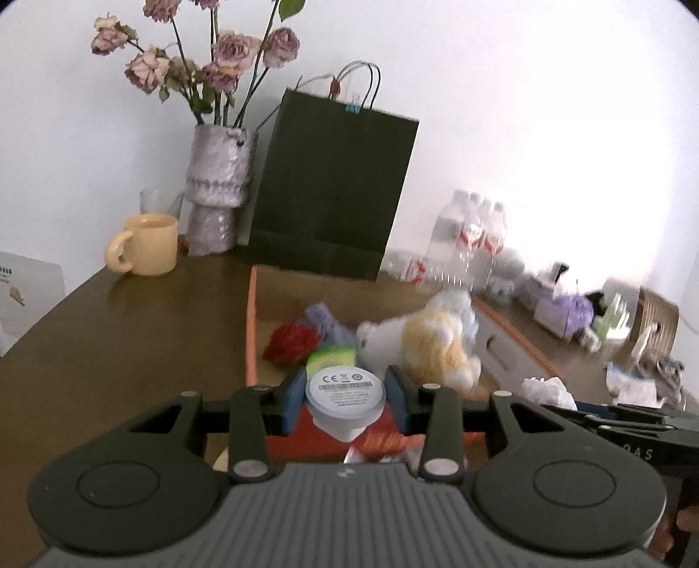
viewer distance to the point at (465,184) ... 70 cm
the point at (439,189) compared to the point at (518,430), nearer ... the point at (518,430)
the point at (296,218) → the point at (537,48) length ... 76 cm
the point at (427,230) camera distance ... 74 cm
